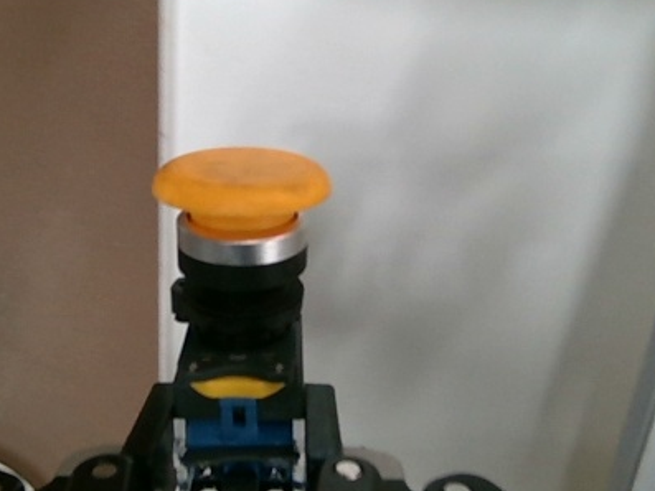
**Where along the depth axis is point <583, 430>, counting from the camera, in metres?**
Approx. 0.278 m.

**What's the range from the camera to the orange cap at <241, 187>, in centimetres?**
Approx. 13.3 cm.

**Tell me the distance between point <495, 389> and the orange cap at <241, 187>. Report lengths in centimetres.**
Approx. 18.5 cm.

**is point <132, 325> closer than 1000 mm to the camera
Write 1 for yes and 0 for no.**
1

